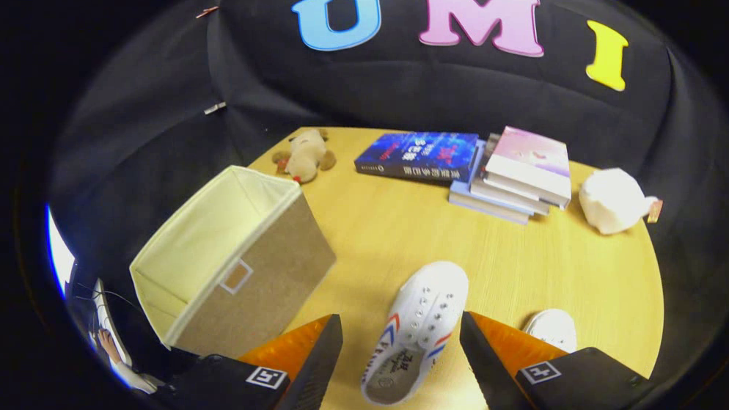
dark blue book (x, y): (417,156)
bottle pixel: Not in this picture.
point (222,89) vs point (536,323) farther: Point (222,89).
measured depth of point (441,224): 40.2 centimetres.
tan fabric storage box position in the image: (235,263)
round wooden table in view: Yes.
